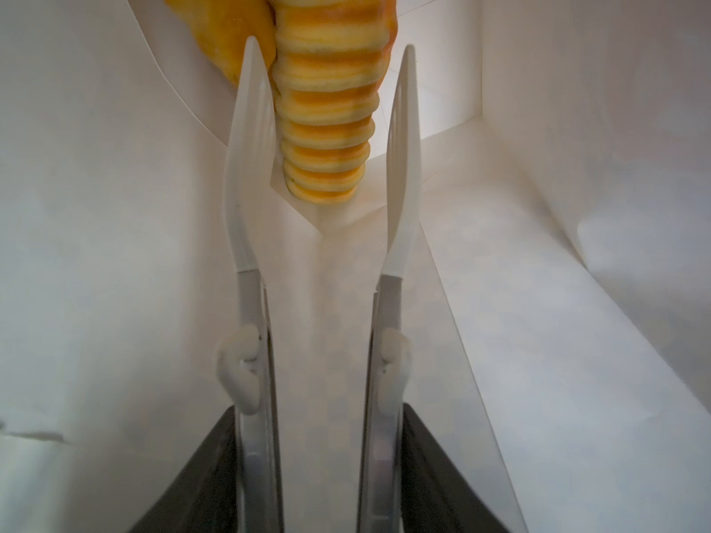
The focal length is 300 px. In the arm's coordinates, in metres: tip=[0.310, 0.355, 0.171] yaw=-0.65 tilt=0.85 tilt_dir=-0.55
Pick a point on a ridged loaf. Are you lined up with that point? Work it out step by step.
Ridged loaf: at (325, 116)
Going straight down, the gripper lands at: (316, 426)
Error right in the image ~ 0.085 m
Error up in the image ~ 0.086 m
Image right, in the arm's axes = (cos(yaw), sin(yaw)) = (cos(-0.65), sin(-0.65)) = (0.796, -0.605)
Image up, in the arm's axes = (-sin(yaw), cos(yaw)) = (0.605, 0.796)
Move = error right * image right + error up * image up = 0.085 * (0.796, -0.605) + 0.086 * (0.605, 0.796) = (0.120, 0.017) m
Target = tip + move = (0.310, 0.355) + (0.120, 0.017) = (0.430, 0.372) m
Length of the move = sqrt(0.120**2 + 0.017**2) = 0.121 m
Lined up (within 0.02 m)? 0.121 >= 0.02, so no
